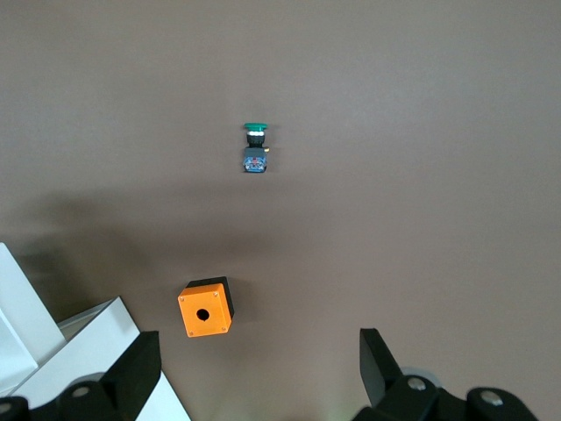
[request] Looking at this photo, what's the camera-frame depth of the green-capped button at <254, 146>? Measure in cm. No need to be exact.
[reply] 55 centimetres
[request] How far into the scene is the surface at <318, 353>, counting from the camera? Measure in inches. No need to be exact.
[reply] 25 inches
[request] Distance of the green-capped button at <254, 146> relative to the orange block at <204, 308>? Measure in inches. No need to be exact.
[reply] 11 inches
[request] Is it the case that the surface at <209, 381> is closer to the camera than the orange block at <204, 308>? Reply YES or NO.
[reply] NO
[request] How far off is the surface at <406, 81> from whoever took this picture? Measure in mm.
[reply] 532 millimetres
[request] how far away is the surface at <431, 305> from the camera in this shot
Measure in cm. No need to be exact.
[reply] 61 centimetres
